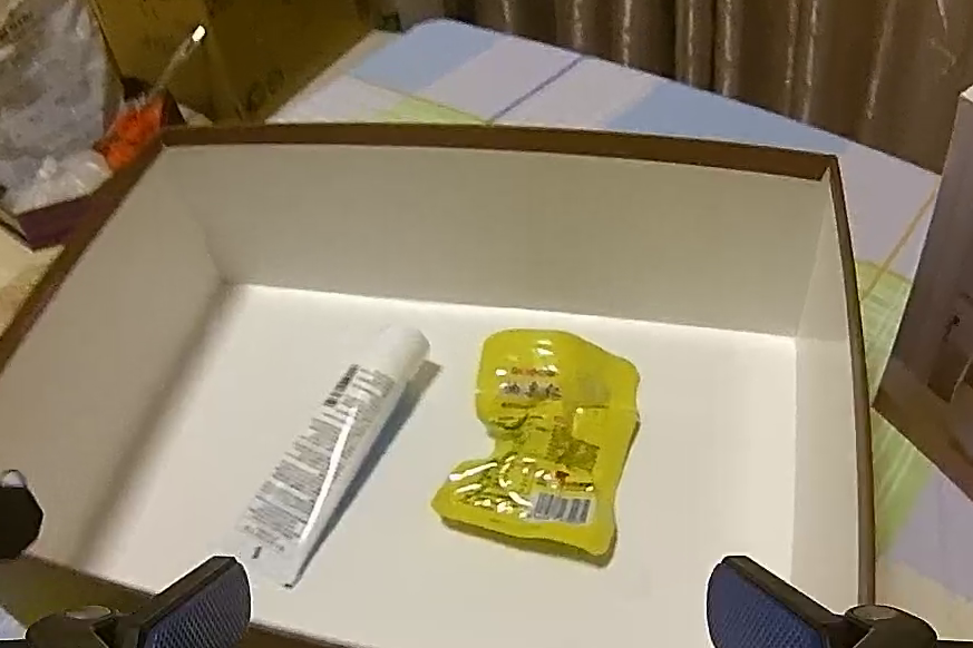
Q: Relative to the yellow snack packet, is the white tube on the left or the right in the image?
A: Left.
Q: Assess: is the yellow snack packet narrow enough for a finger spread of 10 cm?
A: Yes.
